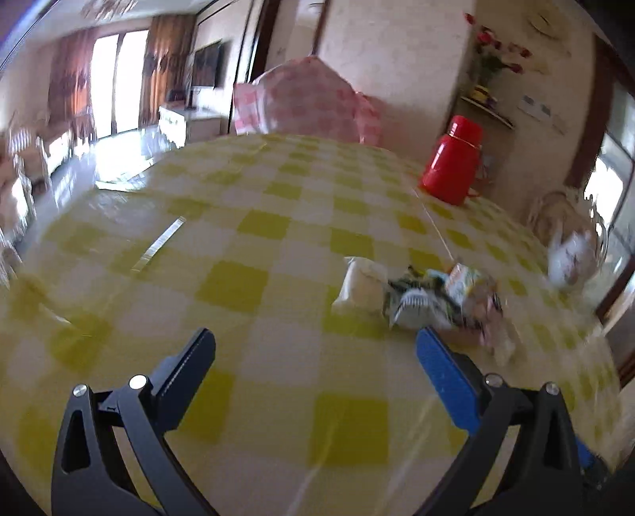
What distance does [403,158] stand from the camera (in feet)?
2.750

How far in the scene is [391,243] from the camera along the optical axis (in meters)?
0.334

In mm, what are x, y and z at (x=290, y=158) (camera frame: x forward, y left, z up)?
(522, 60, 232)

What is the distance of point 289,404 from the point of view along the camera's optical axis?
0.477ft

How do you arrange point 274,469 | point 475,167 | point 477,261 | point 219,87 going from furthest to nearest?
point 219,87
point 475,167
point 477,261
point 274,469

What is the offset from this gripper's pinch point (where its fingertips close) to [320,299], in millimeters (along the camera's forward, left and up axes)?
(96, -4, -1)

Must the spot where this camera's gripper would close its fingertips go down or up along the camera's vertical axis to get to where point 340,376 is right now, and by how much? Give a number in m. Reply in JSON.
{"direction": "down", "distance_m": 0.052}

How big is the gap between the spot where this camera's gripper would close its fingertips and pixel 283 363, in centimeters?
6.1

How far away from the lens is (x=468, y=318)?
0.210 m

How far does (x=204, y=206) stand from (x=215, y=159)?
20.0cm

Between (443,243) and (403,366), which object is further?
(443,243)

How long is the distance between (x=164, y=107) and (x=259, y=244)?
439.9 cm

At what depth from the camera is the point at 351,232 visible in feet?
1.084

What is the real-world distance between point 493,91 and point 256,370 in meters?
1.502

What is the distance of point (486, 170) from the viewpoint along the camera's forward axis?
103.5 centimetres

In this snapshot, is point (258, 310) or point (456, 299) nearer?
point (258, 310)

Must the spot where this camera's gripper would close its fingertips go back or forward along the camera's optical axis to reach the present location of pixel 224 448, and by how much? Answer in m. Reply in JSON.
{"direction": "back", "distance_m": 0.021}

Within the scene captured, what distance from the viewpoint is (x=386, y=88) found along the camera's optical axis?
1.053 m

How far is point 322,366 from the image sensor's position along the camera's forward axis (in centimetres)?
17.4

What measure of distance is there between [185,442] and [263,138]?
0.710 meters

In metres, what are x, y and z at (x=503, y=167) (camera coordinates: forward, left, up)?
(0.995, -1.046, 0.524)

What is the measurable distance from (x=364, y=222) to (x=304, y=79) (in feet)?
3.258

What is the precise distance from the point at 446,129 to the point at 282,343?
1.258 meters

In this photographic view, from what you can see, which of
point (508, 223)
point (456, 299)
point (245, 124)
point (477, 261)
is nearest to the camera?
point (456, 299)

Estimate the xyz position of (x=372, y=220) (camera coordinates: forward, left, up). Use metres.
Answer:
(0.371, -0.086, 0.062)

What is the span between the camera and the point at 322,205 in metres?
0.374

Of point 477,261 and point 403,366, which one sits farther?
point 477,261
